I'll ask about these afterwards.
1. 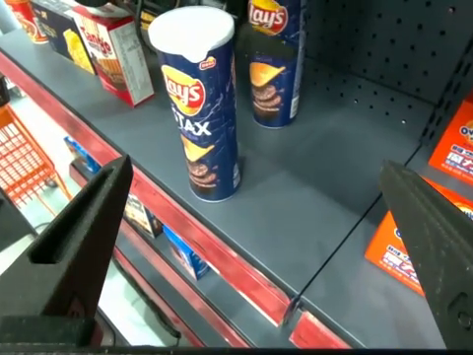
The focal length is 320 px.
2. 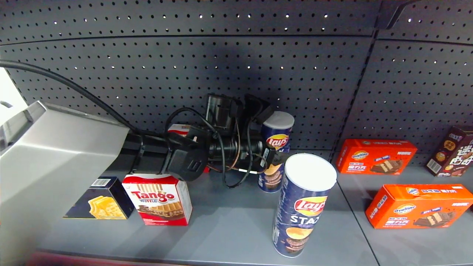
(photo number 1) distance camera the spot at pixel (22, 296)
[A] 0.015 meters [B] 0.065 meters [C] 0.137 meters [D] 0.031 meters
[B]
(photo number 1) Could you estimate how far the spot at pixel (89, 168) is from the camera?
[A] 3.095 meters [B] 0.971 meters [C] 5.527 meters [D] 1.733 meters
[B]
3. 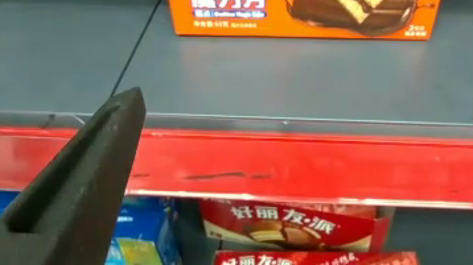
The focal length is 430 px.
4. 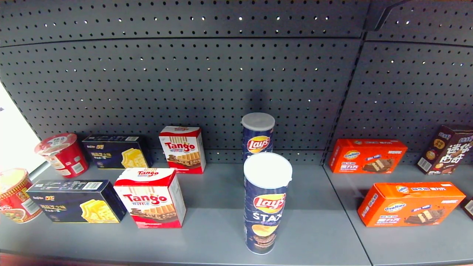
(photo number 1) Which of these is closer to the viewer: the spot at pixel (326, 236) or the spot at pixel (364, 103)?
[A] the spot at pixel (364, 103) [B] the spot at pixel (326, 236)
[B]
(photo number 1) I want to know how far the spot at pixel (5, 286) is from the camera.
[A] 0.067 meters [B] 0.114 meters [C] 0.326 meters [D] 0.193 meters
[A]
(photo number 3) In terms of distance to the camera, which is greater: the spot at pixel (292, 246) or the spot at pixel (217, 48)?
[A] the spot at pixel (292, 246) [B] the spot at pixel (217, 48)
[A]
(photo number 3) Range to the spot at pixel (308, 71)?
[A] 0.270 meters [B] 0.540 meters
[A]
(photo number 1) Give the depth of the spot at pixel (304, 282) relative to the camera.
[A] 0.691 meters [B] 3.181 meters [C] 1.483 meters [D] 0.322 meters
[D]
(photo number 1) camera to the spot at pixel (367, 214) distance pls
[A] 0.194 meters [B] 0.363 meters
[B]
